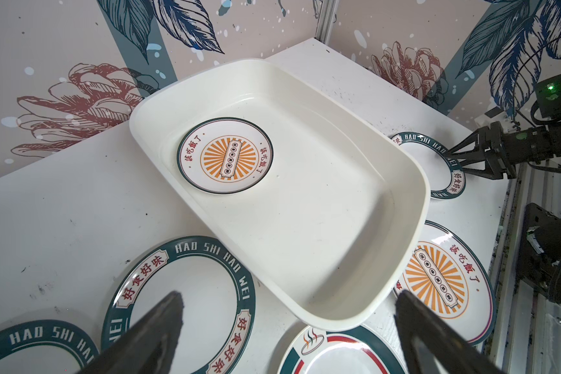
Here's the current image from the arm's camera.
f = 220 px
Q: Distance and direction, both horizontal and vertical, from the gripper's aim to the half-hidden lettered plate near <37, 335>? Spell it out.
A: Twenty-nine centimetres to the left / eighteen centimetres down
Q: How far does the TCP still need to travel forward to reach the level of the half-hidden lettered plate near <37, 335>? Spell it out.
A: Nine centimetres
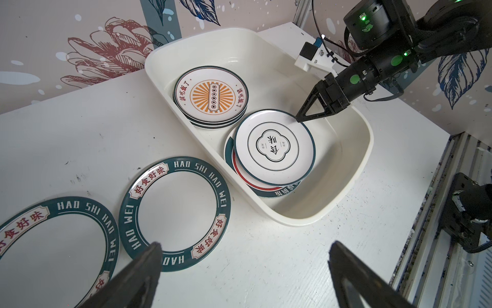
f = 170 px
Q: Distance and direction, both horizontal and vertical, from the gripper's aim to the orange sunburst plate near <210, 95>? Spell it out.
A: Eight centimetres to the left / one centimetre up
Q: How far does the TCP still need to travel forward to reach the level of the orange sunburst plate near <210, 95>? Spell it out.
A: Thirty-nine centimetres
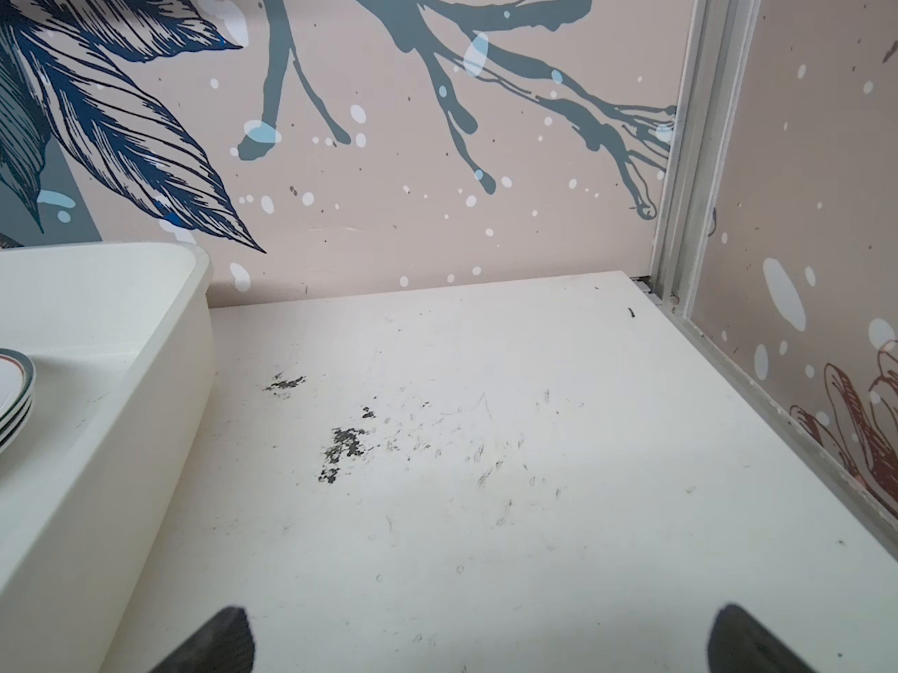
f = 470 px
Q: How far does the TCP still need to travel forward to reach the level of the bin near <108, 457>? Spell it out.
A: Nine centimetres
